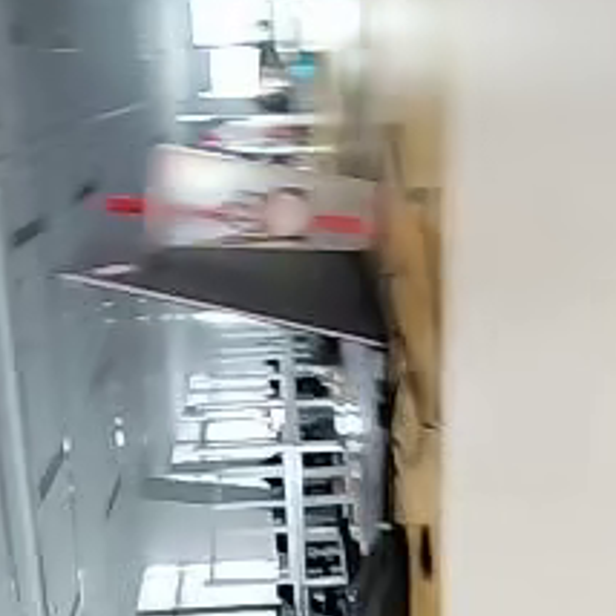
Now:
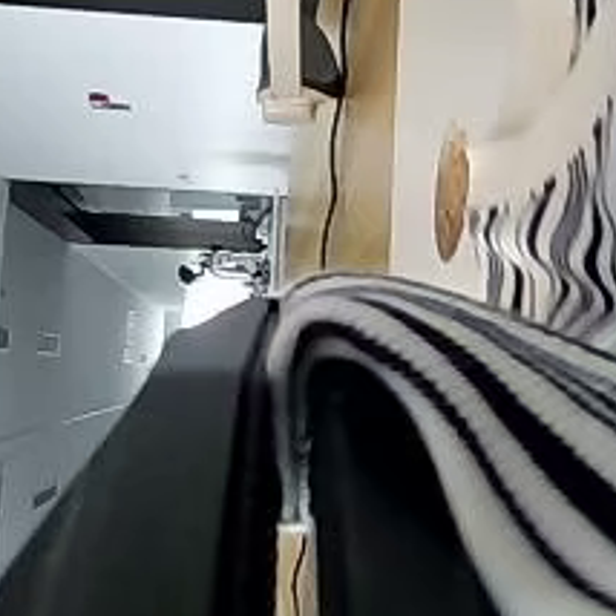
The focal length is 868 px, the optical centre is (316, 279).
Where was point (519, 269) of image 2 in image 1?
out of view
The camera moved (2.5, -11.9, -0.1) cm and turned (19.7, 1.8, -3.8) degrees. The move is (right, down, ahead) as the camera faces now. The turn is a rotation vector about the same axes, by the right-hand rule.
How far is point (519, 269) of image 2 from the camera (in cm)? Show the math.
In image 1: out of view, so can't triangulate
Depth by eye ≈ 18.1 cm
